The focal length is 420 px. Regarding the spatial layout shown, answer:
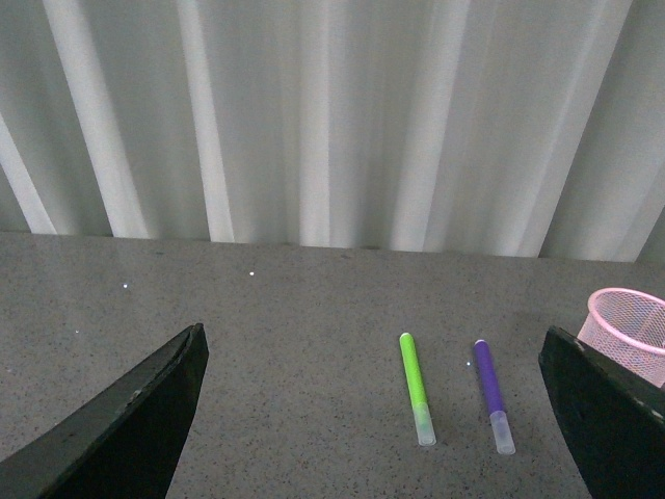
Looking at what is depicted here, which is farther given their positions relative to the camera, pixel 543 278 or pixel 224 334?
pixel 543 278

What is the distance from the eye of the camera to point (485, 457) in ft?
1.17

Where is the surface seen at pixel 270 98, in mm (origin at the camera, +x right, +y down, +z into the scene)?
(-83, -214, 562)

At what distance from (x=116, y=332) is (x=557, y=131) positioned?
0.60m

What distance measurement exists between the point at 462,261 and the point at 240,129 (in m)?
0.39

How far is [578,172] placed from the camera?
0.61 meters

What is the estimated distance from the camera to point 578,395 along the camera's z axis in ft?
0.28

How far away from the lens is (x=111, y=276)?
577 millimetres

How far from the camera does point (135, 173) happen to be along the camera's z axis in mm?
609

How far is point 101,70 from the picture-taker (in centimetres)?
52.2

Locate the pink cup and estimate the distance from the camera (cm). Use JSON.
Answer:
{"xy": [627, 314], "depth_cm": 42.5}

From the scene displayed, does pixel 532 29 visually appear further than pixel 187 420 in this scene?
Yes

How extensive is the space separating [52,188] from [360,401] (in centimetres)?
56.8

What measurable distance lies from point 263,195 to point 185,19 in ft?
0.83

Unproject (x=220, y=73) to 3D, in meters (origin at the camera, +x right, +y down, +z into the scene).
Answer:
(-0.140, -0.230, 0.521)

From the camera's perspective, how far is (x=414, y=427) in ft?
1.25

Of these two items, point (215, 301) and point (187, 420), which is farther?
point (215, 301)

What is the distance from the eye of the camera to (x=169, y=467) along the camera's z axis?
0.08 meters
